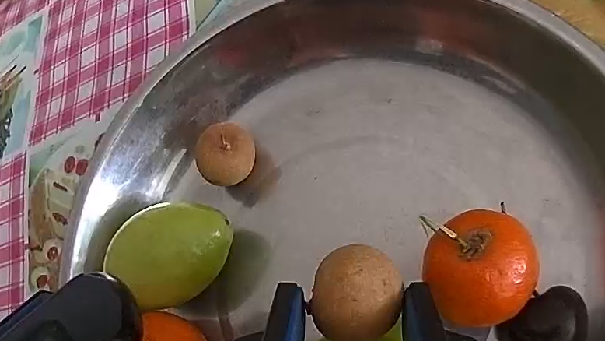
Taking the top-left corner as the origin, which would have the minimum y pixel coordinate, the dark plum located at x=547, y=328 or the loose longan located at x=225, y=152?
[1] the dark plum
[2] the loose longan
=> [2]
In the camera image, which way should you move to go from the dark plum located at x=547, y=328 toward the small brown longan located at x=356, y=296, left or right?
[1] right
[2] left
=> [2]
Suppose the loose longan located at x=225, y=152 was accidentally set down in the dark plum located at x=547, y=328's spot. To return it, should it go left or right in this view?
[1] right
[2] left
=> [2]
Scrolling through this picture from its upper end, which of the loose longan located at x=225, y=152 or the dark plum located at x=547, y=328 do you come across first?
[1] the dark plum
[2] the loose longan
=> [2]
Does the small brown longan located at x=356, y=296 sit sideways between the loose longan located at x=225, y=152 and the image's left edge?
[1] yes
[2] no
=> [2]
Moving the small brown longan located at x=356, y=296 and the loose longan located at x=225, y=152 only sideways so that one eclipses the other as seen from the camera, which gets eclipsed, the loose longan located at x=225, y=152 or the small brown longan located at x=356, y=296?
[1] the loose longan
[2] the small brown longan
=> [1]
